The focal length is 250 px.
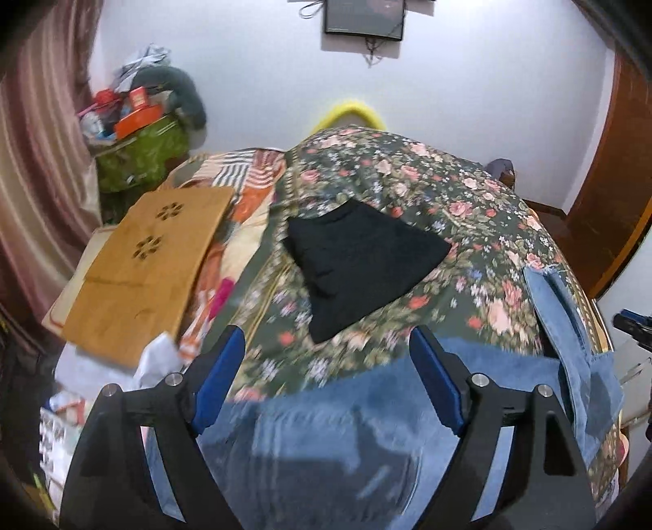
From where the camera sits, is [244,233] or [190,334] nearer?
[190,334]

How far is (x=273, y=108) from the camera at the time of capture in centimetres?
119.5

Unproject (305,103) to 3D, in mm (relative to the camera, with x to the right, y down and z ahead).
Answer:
(-117, -887, 1185)

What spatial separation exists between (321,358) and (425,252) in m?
0.23

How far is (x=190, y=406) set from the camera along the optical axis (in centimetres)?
6.0

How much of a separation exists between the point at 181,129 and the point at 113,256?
1129 mm

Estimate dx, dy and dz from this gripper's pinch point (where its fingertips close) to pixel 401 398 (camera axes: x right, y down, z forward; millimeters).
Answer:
(67, 86, 65)

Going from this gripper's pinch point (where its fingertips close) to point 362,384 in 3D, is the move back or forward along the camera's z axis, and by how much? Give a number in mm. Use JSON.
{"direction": "forward", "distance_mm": 85}

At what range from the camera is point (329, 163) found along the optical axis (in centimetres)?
58.9

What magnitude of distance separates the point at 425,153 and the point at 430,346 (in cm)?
68.6

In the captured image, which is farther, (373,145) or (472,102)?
(472,102)

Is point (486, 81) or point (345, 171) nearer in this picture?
point (345, 171)

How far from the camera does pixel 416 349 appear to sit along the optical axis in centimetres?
10.0

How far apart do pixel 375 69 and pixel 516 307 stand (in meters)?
1.31

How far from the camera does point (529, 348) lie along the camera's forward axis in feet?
0.83

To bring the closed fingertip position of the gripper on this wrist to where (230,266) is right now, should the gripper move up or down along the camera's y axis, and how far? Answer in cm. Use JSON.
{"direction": "up", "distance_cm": 3.0}

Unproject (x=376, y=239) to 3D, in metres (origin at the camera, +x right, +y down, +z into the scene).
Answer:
(0.091, -0.045, 0.452)

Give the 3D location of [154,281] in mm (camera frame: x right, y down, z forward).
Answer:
(-334, 34, 402)

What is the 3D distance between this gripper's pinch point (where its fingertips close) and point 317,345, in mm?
194

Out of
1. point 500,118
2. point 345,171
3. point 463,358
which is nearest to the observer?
point 463,358

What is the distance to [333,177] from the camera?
1.870 ft

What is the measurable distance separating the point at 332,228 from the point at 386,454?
1.265ft

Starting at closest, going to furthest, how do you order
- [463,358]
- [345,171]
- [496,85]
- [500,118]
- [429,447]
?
[429,447], [463,358], [345,171], [496,85], [500,118]

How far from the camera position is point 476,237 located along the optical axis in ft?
1.39

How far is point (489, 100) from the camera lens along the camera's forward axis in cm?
104.4

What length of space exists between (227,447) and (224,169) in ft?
2.69

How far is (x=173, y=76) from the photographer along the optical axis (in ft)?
2.78
